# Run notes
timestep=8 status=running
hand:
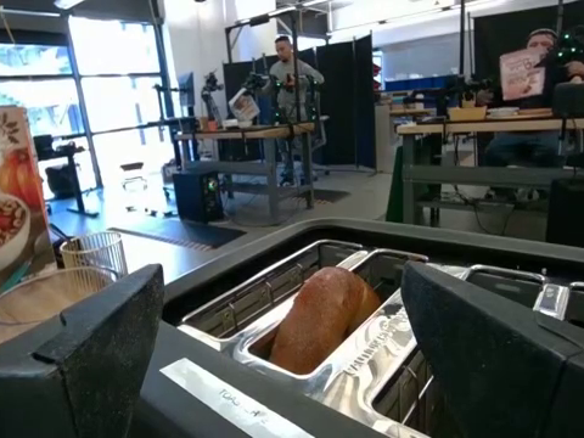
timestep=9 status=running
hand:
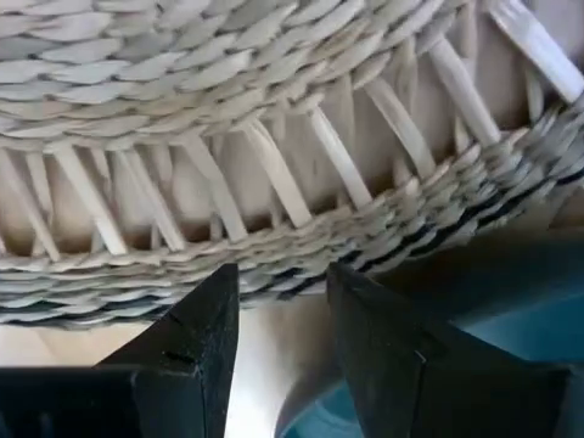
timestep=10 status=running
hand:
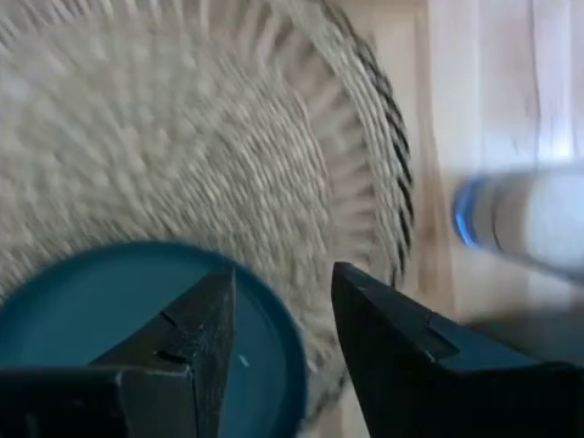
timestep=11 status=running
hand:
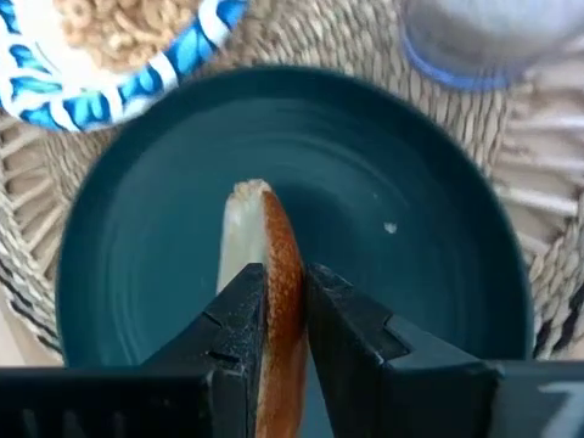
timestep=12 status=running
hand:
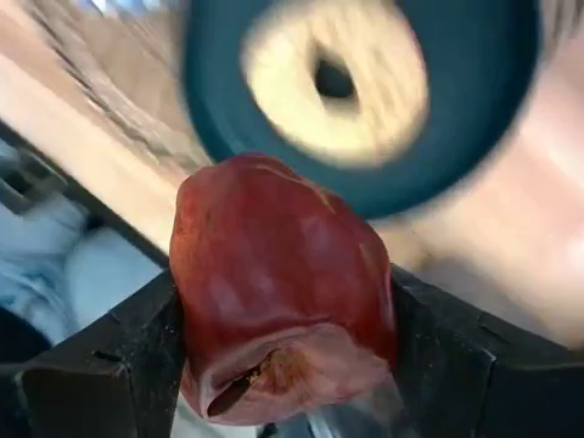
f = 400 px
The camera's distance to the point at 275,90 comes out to 0.8 ft.
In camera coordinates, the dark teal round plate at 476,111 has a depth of 0.8 ft.
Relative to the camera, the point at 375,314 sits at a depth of 0.3 ft.
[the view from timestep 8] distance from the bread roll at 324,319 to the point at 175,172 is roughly 12.1 ft
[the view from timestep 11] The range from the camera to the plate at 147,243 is 0.6 ft.
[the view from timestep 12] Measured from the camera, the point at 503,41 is 0.7 ft away.
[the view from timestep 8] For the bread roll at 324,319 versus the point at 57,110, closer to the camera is the bread roll at 324,319.
